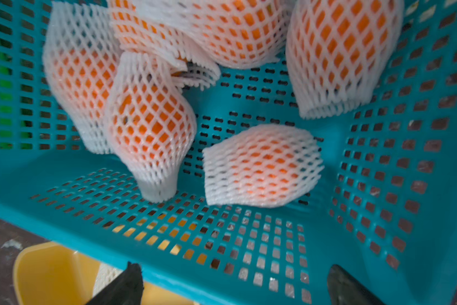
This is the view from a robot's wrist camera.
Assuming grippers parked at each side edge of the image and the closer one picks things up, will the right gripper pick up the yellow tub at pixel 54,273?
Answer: no
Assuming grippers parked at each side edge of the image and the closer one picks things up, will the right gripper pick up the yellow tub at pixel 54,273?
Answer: no
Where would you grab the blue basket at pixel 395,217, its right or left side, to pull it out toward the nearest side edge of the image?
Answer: right
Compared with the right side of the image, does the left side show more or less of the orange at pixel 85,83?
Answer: more
